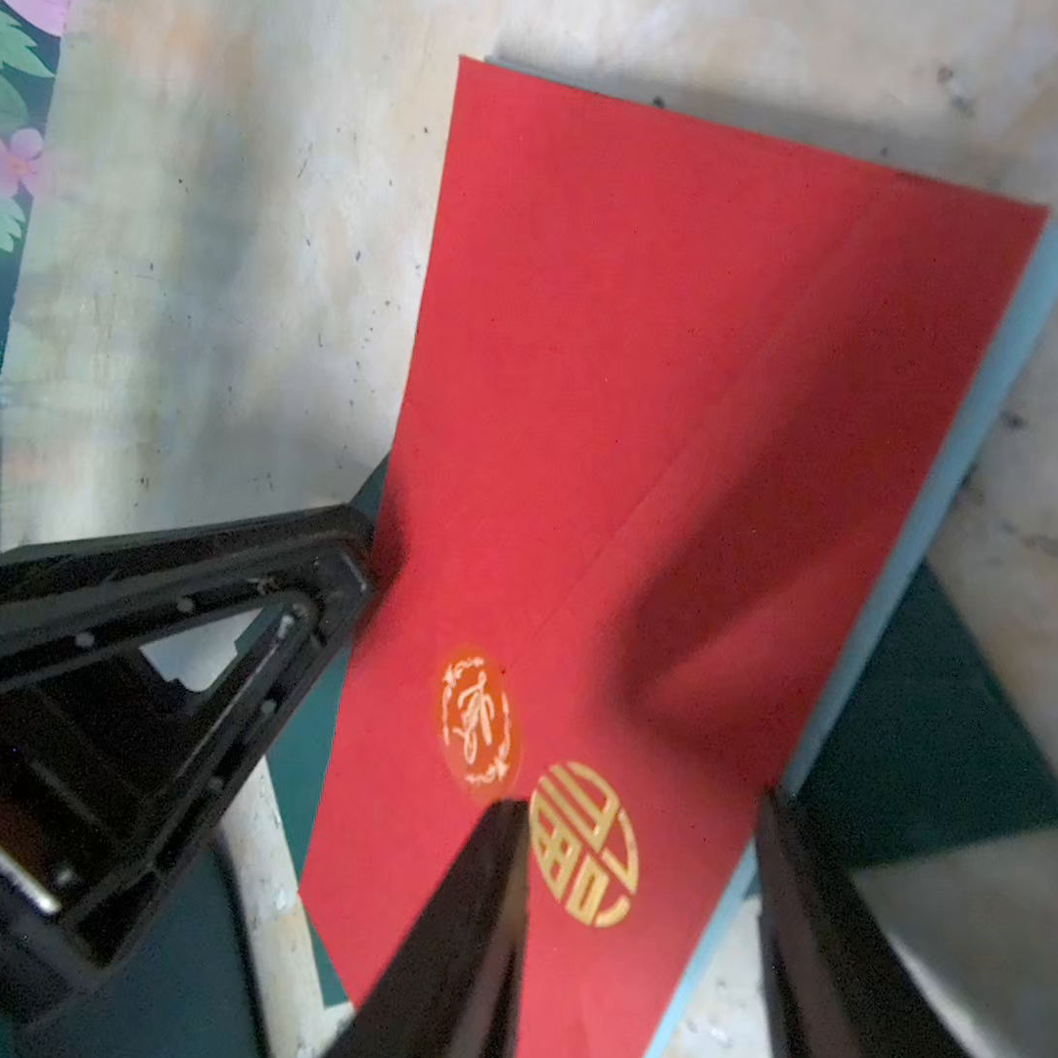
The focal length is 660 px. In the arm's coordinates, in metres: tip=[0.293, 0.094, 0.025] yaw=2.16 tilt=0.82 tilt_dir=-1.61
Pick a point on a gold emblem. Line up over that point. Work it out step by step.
Gold emblem: pixel (585, 848)
Spot straight below the gripper: (662, 810)
Error right in the image ~ -0.016 m
Error up in the image ~ -0.011 m
Image right, in the arm's axes = (cos(yaw), sin(yaw)) = (cos(2.16), sin(2.16)) = (-0.556, 0.831)
Image up, in the arm's axes = (-sin(yaw), cos(yaw)) = (-0.831, -0.556)
Move = error right * image right + error up * image up = -0.016 * (-0.556, 0.831) + (-0.011) * (-0.831, -0.556) = (0.018, -0.007) m
New position = tip + move = (0.293, 0.094) + (0.018, -0.007) = (0.311, 0.087) m
Length of the move = sqrt(0.018**2 + (-0.007)**2) = 0.019 m
Lined up before moving (within 0.02 m)? 0.019 < 0.02, so yes
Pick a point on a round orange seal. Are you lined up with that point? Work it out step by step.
Round orange seal: pixel (476, 720)
Spot straight below the gripper: (662, 810)
Error right in the image ~ -0.048 m
Error up in the image ~ 0.001 m
Image right, in the arm's axes = (cos(yaw), sin(yaw)) = (cos(2.16), sin(2.16)) = (-0.556, 0.831)
Image up, in the arm's axes = (-sin(yaw), cos(yaw)) = (-0.831, -0.556)
Move = error right * image right + error up * image up = -0.048 * (-0.556, 0.831) + 0.001 * (-0.831, -0.556) = (0.026, -0.040) m
New position = tip + move = (0.293, 0.094) + (0.026, -0.040) = (0.319, 0.054) m
Length of the move = sqrt(0.026**2 + (-0.040)**2) = 0.048 m
Lined up (within 0.02 m)? 0.048 >= 0.02, so no
